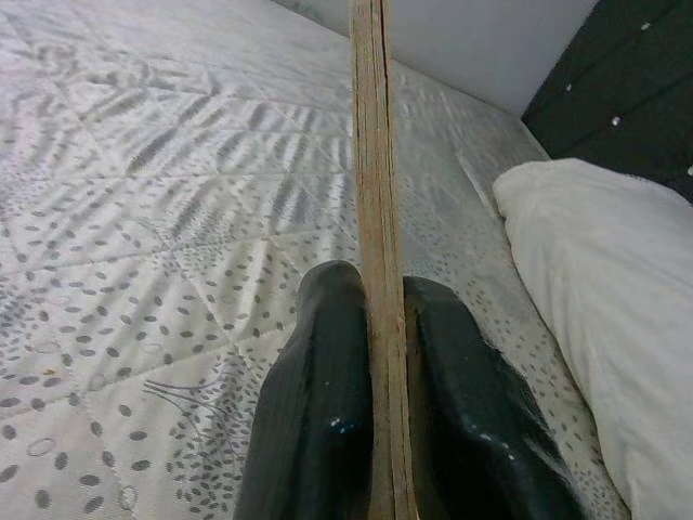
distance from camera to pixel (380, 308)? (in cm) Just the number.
8.0
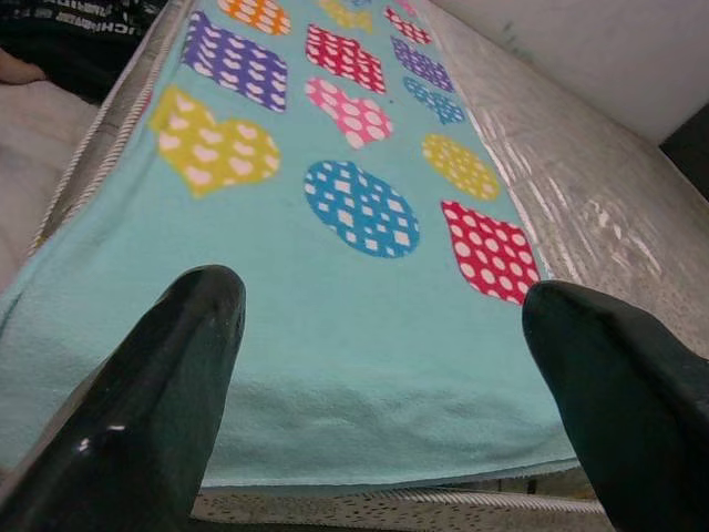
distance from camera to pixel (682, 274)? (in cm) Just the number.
87.0
